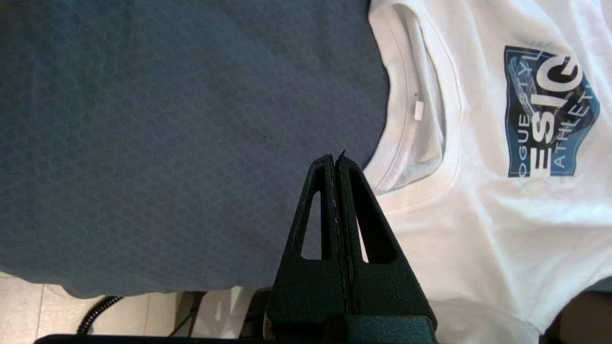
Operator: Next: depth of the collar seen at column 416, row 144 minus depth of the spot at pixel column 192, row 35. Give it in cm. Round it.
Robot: 7 centimetres.
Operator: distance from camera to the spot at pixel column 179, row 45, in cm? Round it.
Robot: 18 centimetres.
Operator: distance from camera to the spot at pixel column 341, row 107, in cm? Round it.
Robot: 23 centimetres.
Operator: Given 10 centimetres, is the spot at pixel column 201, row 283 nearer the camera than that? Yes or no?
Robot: No.
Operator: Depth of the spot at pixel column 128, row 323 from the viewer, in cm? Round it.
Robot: 73 centimetres.
